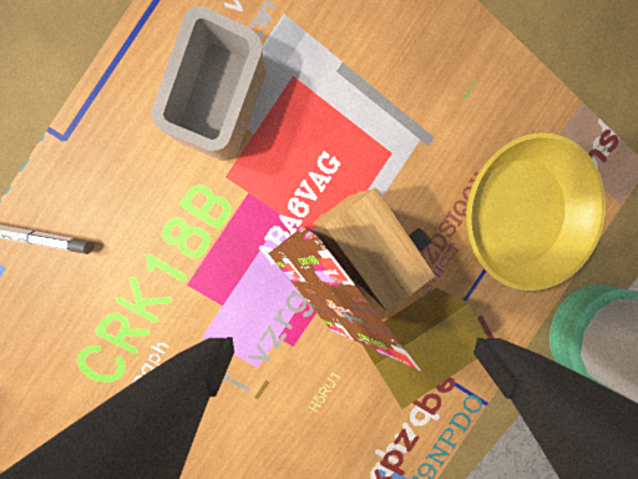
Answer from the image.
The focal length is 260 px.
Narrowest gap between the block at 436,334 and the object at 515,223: 31 millimetres
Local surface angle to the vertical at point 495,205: 90 deg
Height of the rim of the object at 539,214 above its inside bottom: 17 millimetres
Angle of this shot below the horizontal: 81 deg
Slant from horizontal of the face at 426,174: 0 deg
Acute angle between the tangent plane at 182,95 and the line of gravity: 1 deg
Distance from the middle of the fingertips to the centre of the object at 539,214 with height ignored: 174 millimetres
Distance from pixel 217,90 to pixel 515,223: 247 millimetres
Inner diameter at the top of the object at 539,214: 111 millimetres
